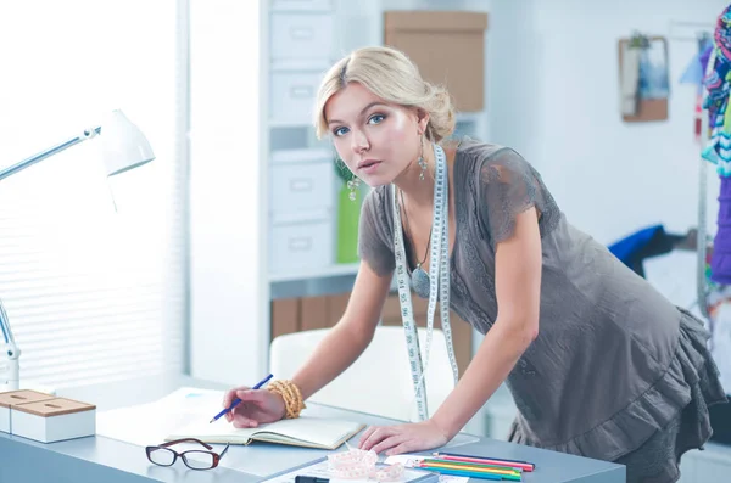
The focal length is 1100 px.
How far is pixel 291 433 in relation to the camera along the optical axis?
1911 mm

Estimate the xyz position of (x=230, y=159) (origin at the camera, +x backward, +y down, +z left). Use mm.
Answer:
(-3627, -268, 442)

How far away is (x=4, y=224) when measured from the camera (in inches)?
132

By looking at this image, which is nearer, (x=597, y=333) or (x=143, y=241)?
(x=597, y=333)

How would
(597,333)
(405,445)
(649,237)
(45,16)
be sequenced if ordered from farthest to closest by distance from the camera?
(649,237) → (45,16) → (597,333) → (405,445)

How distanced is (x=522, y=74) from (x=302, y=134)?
994mm

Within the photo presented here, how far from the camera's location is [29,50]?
11.0 feet

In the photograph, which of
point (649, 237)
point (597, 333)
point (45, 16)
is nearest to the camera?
point (597, 333)

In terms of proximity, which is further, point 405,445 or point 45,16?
point 45,16

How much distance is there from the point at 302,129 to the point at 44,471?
2.18m

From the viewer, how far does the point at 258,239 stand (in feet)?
11.6

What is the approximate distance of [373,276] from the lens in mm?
2221

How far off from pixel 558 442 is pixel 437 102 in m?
0.73

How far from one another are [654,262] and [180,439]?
2.47 m

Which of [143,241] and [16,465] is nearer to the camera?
[16,465]

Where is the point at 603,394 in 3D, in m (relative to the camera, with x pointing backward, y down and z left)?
(-2.17, 0.30, -0.47)

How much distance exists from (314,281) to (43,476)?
2.18 m

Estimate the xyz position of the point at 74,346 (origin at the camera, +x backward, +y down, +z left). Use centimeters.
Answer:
(-358, 34, 94)

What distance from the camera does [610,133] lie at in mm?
4355

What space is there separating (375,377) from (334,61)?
4.34 ft

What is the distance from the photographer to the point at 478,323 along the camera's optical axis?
216cm

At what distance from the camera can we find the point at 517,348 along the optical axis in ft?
6.27

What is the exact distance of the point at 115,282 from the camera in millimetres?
3668
